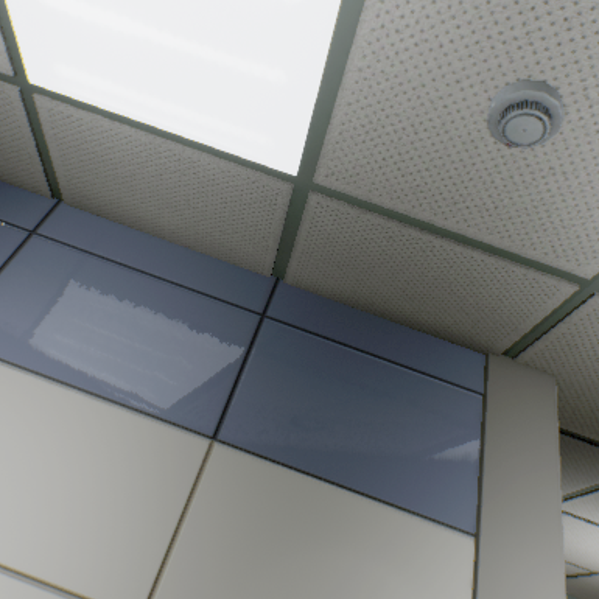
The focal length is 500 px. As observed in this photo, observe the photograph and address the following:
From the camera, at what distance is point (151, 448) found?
1731 millimetres

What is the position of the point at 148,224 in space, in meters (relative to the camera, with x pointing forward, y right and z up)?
(2.07, -0.63, 0.32)

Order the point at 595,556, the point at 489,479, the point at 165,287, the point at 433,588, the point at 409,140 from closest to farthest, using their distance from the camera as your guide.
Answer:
the point at 409,140 < the point at 433,588 < the point at 489,479 < the point at 165,287 < the point at 595,556

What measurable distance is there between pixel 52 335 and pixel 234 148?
37.6 inches

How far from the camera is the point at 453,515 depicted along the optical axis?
5.91 feet

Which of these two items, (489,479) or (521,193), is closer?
(521,193)

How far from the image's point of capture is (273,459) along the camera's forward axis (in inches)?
70.2

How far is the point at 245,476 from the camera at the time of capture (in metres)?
1.74

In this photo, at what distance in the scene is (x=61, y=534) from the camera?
1.58 metres

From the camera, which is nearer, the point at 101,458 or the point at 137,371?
the point at 101,458

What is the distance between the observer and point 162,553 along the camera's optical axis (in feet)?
5.26

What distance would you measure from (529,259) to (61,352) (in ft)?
5.38

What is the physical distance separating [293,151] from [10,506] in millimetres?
1347

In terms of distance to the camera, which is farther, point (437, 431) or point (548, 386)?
point (548, 386)

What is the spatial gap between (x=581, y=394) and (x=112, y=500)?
185 centimetres

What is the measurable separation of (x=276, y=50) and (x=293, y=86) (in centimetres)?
11

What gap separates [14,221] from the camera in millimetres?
2041

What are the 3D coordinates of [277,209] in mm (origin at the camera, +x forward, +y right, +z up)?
(1751, -77, 331)

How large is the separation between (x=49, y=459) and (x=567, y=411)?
2.09 m

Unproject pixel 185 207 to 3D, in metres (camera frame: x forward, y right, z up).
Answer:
(1.90, -0.44, 0.36)

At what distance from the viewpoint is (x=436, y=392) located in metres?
2.01

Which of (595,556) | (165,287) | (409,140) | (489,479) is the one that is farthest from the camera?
(595,556)

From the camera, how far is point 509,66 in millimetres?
1091
